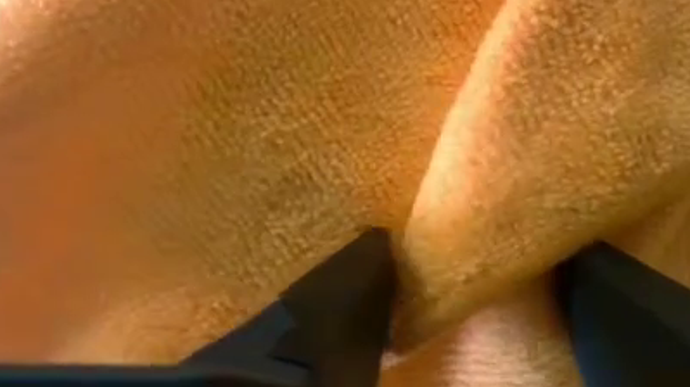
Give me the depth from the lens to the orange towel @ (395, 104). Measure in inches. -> 4 inches.
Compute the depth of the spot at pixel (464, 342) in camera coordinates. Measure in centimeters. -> 10 centimeters.
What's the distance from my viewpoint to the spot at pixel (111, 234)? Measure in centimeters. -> 11 centimeters.
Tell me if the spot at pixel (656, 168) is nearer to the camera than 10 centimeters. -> Yes.
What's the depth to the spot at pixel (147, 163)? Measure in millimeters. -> 106 millimeters.
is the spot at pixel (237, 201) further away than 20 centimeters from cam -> No.
